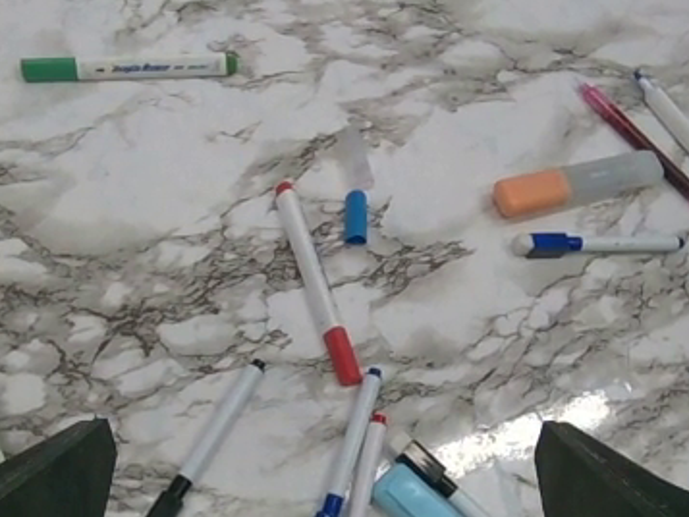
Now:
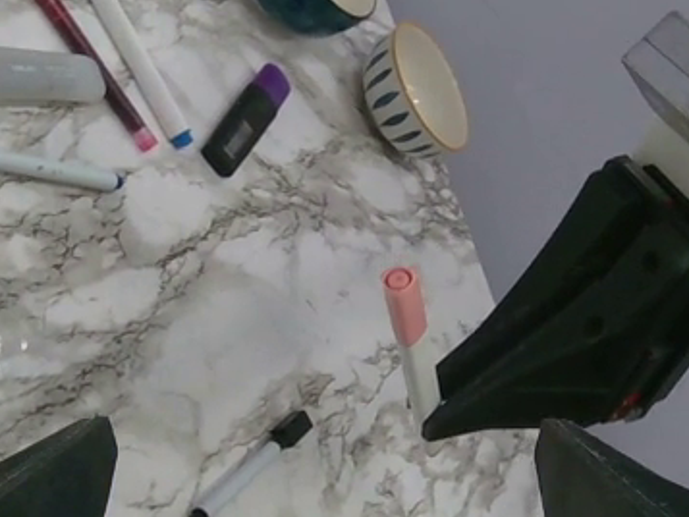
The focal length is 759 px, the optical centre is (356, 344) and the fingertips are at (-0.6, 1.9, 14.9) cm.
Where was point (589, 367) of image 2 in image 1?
out of view
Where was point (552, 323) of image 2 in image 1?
out of view
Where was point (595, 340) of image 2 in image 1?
out of view
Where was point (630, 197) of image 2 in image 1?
out of view
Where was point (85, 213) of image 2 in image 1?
[655, 271]
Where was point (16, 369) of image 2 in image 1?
[610, 395]
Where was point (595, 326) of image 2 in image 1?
out of view
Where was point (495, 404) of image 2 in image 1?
out of view
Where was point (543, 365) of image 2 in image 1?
out of view
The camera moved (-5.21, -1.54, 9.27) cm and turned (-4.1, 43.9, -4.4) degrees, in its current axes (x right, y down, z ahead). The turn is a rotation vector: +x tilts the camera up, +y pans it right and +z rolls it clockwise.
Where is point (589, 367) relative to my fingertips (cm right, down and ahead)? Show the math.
Match in image 1: out of view, so can't triangulate
Depth: about 30.3 cm
Right of the camera = (x - centre x) * depth / focal length = (589 - 356) * 30.3 / 759 = 9.3 cm
Down from the camera = (y - centre y) * depth / focal length = (367 - 344) * 30.3 / 759 = 0.9 cm
From the fingertips = (right, down, depth) - fingertips = (9.3, 0.9, 30.3) - (-0.6, 1.9, 14.9) = (9.9, -1.0, 15.4) cm
If I closed now, would that point be between the fingertips? no
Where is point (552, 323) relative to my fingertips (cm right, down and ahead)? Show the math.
Match in image 1: out of view, so can't triangulate
Depth: about 29.6 cm
Right of the camera = (x - centre x) * depth / focal length = (552 - 356) * 29.6 / 759 = 7.6 cm
Down from the camera = (y - centre y) * depth / focal length = (323 - 344) * 29.6 / 759 = -0.8 cm
From the fingertips = (right, down, depth) - fingertips = (7.6, -0.8, 29.6) - (-0.6, 1.9, 14.9) = (8.2, -2.7, 14.7) cm
If I closed now, would that point be between the fingertips? no
